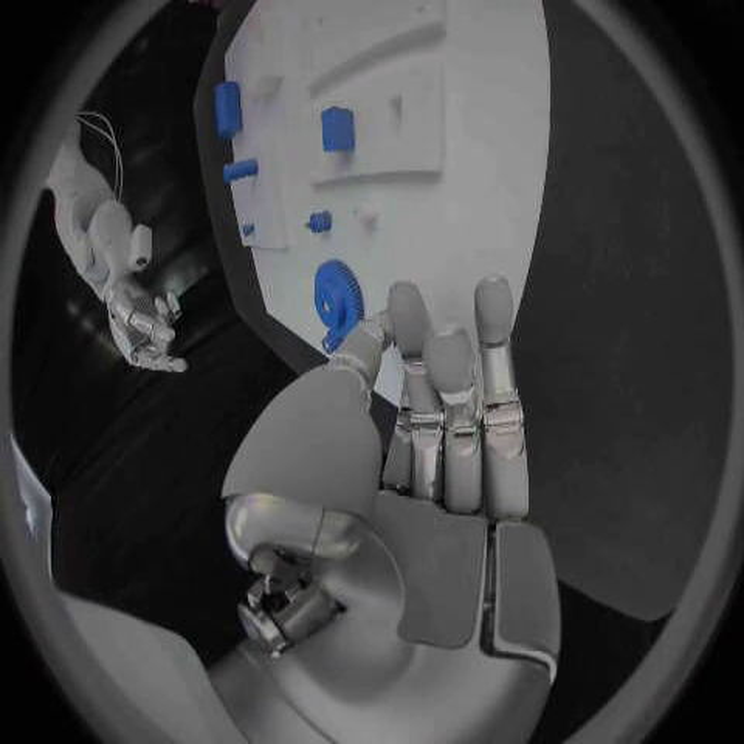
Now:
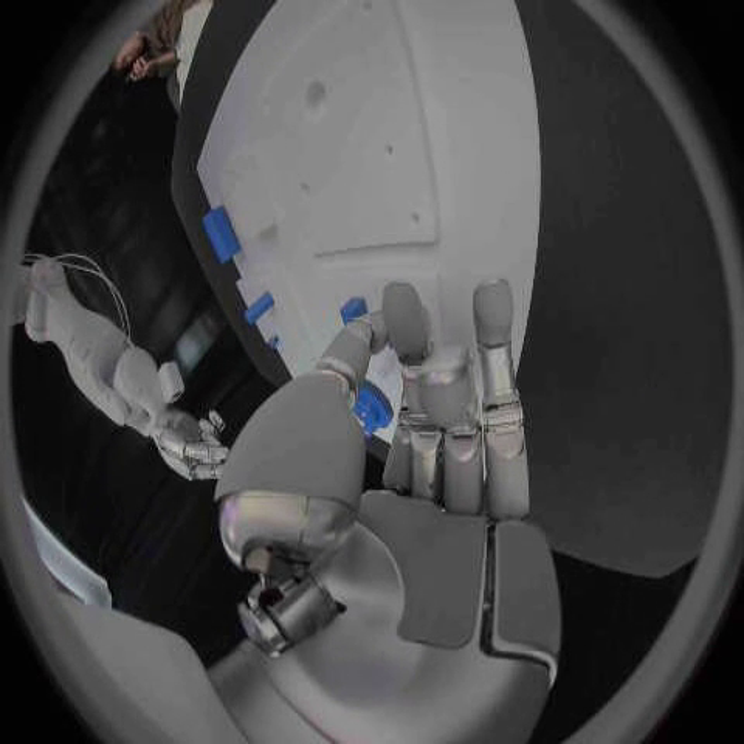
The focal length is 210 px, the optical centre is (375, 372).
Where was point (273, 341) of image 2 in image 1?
[248, 230]
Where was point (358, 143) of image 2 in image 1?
out of view
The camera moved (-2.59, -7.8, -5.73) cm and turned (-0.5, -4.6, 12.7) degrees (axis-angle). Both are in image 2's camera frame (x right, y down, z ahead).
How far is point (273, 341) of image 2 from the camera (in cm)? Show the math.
In image 1: (248, 230)
Lens distortion: too large to triangulate
Depth ~ 29.8 cm
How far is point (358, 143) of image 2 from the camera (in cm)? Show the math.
In image 1: out of view, so can't triangulate
Depth ~ 8.7 cm
